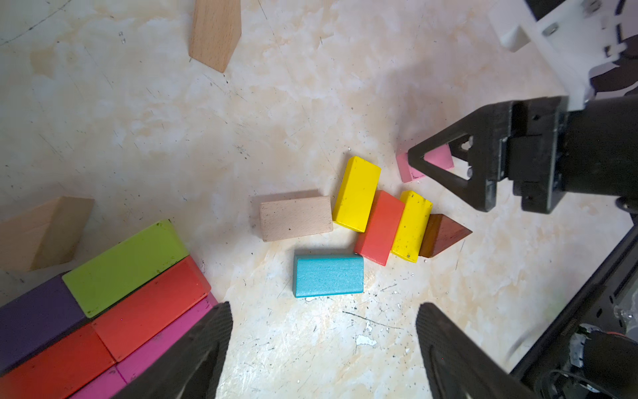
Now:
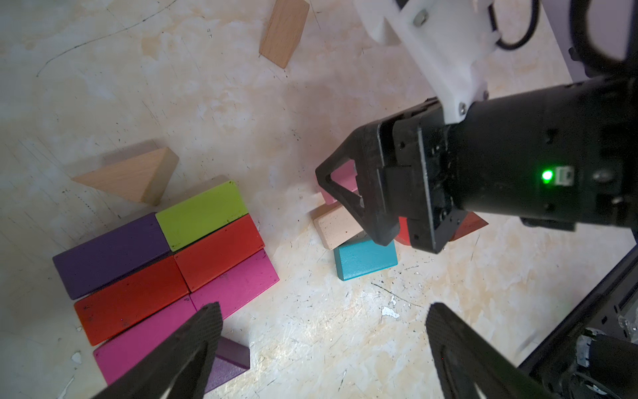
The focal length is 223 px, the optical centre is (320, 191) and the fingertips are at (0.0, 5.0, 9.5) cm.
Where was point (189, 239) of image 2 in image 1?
[110, 300]
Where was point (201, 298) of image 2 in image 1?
[131, 367]
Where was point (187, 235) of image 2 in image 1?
[107, 295]
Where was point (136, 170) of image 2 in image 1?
[26, 229]
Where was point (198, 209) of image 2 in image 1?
[118, 263]
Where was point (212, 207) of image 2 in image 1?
[137, 257]
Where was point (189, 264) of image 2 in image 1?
[113, 330]
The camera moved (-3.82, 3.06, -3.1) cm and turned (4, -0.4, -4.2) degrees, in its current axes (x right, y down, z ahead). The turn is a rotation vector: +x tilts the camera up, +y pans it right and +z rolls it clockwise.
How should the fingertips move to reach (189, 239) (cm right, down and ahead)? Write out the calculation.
In image 1: (110, 300)
Lens distortion: small
Corrected for the turn = (110, 300) rotated by (-4, 0.4, 4.2) degrees = (97, 303)
Parallax in x = 97 − 189 = -92 px
Pixels from centre = 97 − 320 = -223 px
Depth = (focal length × move right − pixels from centre × move ahead) ÷ parallax = (223 × (-3.82) − (-223) × (-3.1)) ÷ (-92) = (-851.86 − 691.3) ÷ (-92) = -1543.16 ÷ (-92) = 16.8 cm
Right of the camera ≈ -10.0 cm
Down from the camera ≈ 3.4 cm
From the fingertips = (right, down, depth) − fingertips = (-10.0, 3.4, 16.8) − (0.0, 5.0, 9.5) = (-10.0, -1.6, 7.3) cm
Between the fingers? no
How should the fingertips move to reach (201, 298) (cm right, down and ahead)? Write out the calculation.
In image 1: (131, 367)
Lens distortion: small
Corrected for the turn = (131, 367) rotated by (-4, 0.4, 4.2) degrees = (109, 377)
Parallax in x = 109 − 201 = -92 px
Pixels from centre = 109 − 320 = -211 px
Depth = (focal length × move right − pixels from centre × move ahead) ÷ parallax = (223 × (-3.82) − (-211) × (-3.1)) ÷ (-92) = (-851.86 − 654.1) ÷ (-92) = -1505.96 ÷ (-92) = 16.4 cm
Right of the camera ≈ -8.8 cm
Down from the camera ≈ 7.4 cm
From the fingertips = (right, down, depth) − fingertips = (-8.8, 7.4, 16.4) − (0.0, 5.0, 9.5) = (-8.8, 2.4, 6.9) cm
Between the fingers? no
